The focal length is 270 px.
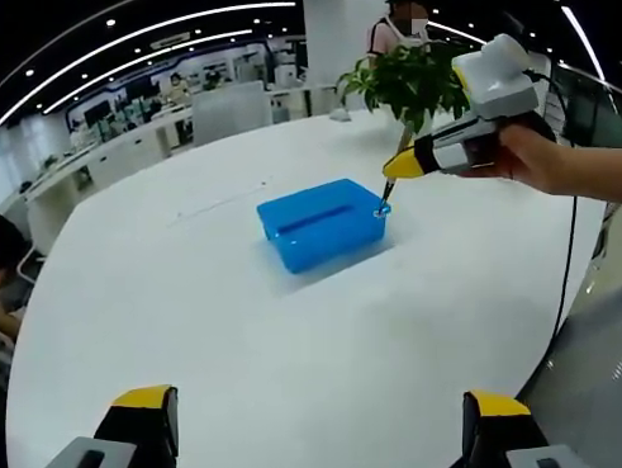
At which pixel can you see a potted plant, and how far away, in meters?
[409,79], 0.551 meters

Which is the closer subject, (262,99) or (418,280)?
(418,280)

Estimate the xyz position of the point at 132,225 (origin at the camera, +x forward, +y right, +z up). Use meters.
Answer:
(0.535, -0.424, 0.031)

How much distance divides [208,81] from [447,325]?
5794 mm

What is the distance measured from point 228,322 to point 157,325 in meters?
0.108

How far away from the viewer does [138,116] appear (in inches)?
148.92

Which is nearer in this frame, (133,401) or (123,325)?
(133,401)

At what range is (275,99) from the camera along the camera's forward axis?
133.04 inches

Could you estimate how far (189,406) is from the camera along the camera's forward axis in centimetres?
21.4

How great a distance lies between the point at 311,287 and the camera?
33.6 cm

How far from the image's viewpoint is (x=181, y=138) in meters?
3.411

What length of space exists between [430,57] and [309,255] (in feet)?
2.055

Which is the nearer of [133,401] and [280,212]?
[133,401]

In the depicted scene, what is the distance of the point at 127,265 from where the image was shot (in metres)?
0.414

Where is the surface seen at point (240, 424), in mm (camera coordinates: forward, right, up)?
(200, -70, -177)

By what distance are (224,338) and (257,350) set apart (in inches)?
1.82

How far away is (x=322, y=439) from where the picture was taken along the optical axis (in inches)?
7.28

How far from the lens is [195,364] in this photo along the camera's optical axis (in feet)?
0.838
